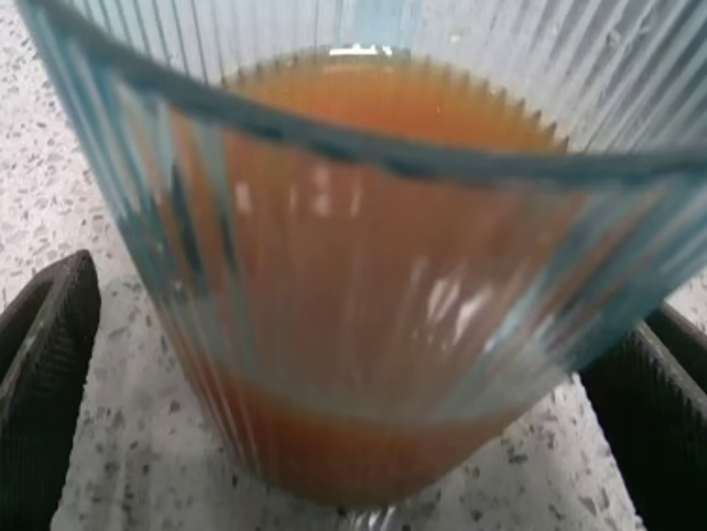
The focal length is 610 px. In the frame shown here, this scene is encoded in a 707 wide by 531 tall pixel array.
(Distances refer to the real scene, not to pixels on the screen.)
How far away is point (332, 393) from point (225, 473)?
71mm

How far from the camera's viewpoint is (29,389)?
83mm

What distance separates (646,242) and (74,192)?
0.158 metres

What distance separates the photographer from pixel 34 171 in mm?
169

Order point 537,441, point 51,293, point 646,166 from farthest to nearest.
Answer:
1. point 537,441
2. point 51,293
3. point 646,166

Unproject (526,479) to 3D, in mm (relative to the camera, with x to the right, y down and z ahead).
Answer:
(37, 46, 134)

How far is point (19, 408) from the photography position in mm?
79

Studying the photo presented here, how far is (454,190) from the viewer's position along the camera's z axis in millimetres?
38

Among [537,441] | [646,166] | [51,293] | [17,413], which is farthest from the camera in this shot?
[537,441]

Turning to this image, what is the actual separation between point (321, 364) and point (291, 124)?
0.104ft

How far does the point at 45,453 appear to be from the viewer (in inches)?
3.44

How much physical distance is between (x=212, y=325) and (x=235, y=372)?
1.1 centimetres

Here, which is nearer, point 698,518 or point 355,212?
point 355,212

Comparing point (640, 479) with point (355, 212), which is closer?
point (355, 212)

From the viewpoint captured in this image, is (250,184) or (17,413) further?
(17,413)

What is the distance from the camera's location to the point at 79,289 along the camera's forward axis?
0.350ft

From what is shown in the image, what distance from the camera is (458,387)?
0.216 feet

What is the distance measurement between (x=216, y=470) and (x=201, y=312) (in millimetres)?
75

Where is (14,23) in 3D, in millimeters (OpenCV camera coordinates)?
(-122, -87, 207)

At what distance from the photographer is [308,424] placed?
0.259 feet

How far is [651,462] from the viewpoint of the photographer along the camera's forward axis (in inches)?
3.67

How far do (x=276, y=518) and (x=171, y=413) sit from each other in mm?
33

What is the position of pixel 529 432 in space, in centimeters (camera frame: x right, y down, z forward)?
(3.9, 3.8, 14.0)
